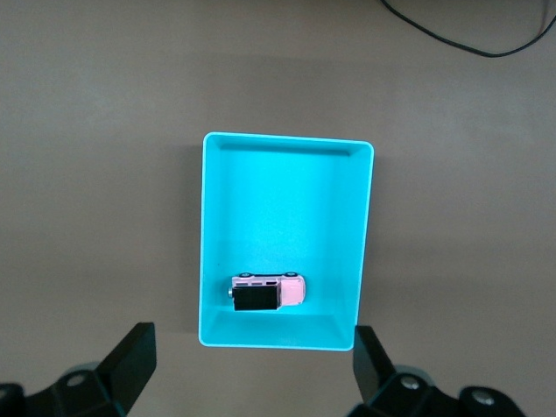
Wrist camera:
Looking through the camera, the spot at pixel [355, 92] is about 56.9 centimeters away.
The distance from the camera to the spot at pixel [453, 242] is 61.0 centimeters.
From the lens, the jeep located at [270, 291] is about 56.1 centimeters away.
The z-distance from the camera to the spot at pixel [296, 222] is 59.6 centimeters.
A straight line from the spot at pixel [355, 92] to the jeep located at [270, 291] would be 36.2 centimeters long.
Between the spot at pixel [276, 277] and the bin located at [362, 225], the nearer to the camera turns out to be the bin located at [362, 225].
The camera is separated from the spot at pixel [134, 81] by 55.5 centimeters.
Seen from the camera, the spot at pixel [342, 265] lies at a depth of 58.5 centimeters.
